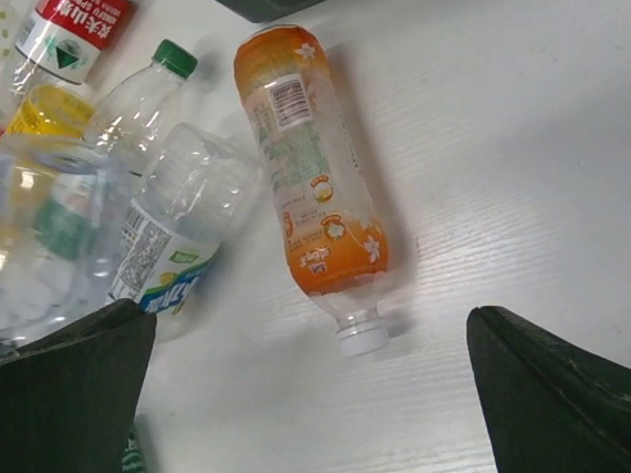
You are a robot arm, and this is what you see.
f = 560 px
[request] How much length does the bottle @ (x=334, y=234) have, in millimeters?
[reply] I'd put the bottle @ (x=334, y=234) at 219 millimeters.
